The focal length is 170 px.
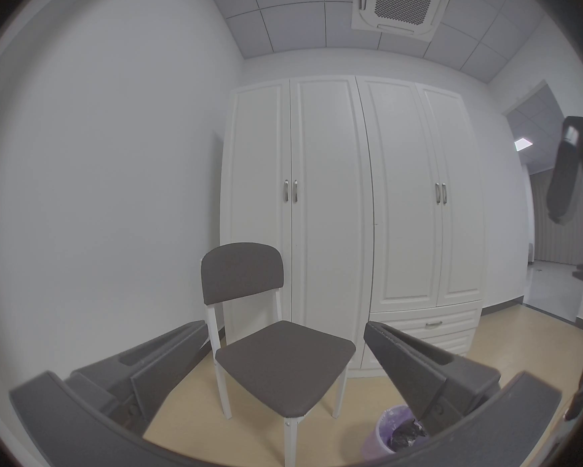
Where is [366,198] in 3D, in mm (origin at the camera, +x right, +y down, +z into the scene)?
(363, -168, 796)

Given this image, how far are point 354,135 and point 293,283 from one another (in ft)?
2.699

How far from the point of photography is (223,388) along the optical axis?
509 mm

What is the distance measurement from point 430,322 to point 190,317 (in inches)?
54.66

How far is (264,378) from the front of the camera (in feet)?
1.244

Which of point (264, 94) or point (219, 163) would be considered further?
point (219, 163)

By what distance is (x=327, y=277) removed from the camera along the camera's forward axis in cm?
82.1

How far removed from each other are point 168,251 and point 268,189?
0.615 m

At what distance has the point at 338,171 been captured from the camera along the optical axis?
2.677ft

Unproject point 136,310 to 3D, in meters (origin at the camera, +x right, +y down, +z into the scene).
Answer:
(-0.663, 0.327, 0.536)

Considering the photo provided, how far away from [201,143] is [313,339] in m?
1.296

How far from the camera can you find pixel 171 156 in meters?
0.766

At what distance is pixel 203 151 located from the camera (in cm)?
103.9

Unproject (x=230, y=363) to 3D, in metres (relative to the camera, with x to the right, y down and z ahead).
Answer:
(-0.189, 0.406, 0.438)

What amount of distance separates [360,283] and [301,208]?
1.540 ft

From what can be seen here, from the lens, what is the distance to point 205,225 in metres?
1.109

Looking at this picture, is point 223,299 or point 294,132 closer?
point 223,299

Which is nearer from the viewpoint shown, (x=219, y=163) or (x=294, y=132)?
(x=294, y=132)

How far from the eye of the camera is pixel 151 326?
597 mm

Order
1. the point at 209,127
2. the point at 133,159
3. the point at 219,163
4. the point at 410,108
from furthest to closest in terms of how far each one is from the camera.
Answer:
1. the point at 219,163
2. the point at 209,127
3. the point at 410,108
4. the point at 133,159

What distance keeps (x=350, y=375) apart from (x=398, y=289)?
0.576m

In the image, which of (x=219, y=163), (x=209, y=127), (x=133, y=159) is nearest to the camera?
(x=133, y=159)

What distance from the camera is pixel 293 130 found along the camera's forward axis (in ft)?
2.784
